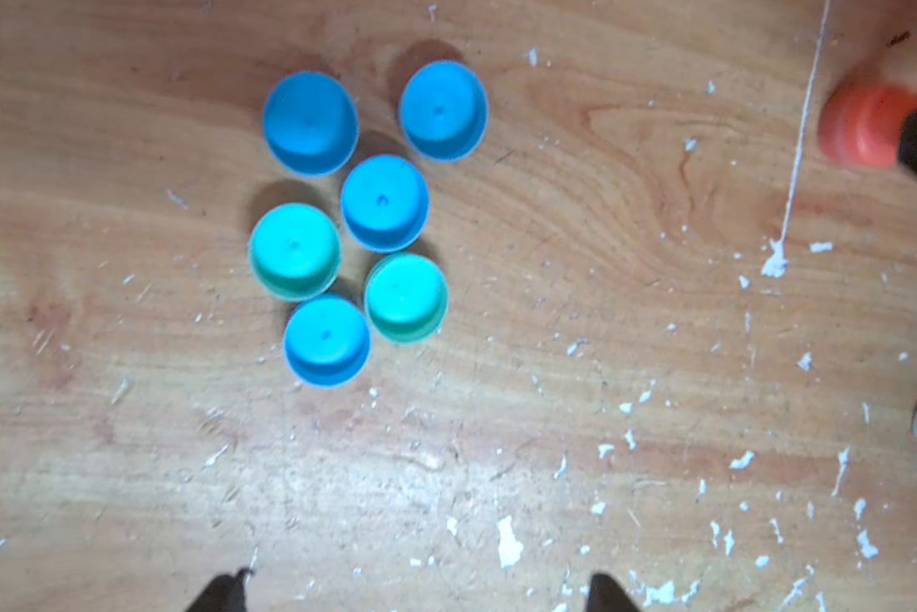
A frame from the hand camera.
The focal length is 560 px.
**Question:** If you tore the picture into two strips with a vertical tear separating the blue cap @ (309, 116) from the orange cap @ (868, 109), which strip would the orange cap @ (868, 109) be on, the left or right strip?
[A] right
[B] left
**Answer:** A

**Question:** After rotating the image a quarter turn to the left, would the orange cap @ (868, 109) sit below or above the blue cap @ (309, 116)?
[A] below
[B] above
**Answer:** B

